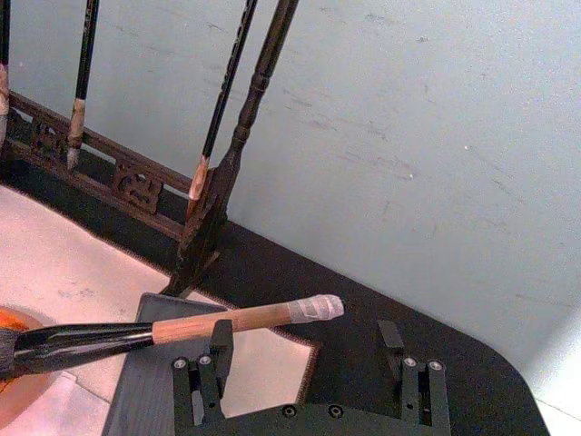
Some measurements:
### Give me the direct distance from the brush near (182,326) to the inkstone near (137,405). Answer in cm.
About 5.0cm

### How far does the brush near (182,326) lie from the point of view of this shot, in cm?
About 20.8cm

### Camera distance of the inkstone near (137,405), in cm?
About 20.1cm

### Pixel (553,79) vs pixel (106,371): is the first one nearer the camera? (yes/no)
No

### Say how far pixel (106,371) is from pixel (553,79). Answer in cm.
About 46.3cm

### Pixel (99,343) vs pixel (288,351): is the first one farther from the camera? (yes/no)
No

### Camera-to-pixel (45,368) range, in cm?
About 19.7cm

### How do pixel (44,414) and pixel (172,173) compare, which is closer to the camera?
Pixel (44,414)

